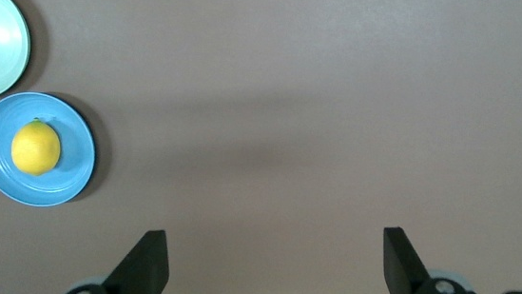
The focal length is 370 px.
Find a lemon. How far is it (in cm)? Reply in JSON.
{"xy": [34, 148], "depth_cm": 57.3}
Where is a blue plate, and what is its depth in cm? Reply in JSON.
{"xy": [78, 161], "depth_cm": 62.1}
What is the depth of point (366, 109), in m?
0.61
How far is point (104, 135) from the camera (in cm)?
62.9
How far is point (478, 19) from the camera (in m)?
0.58
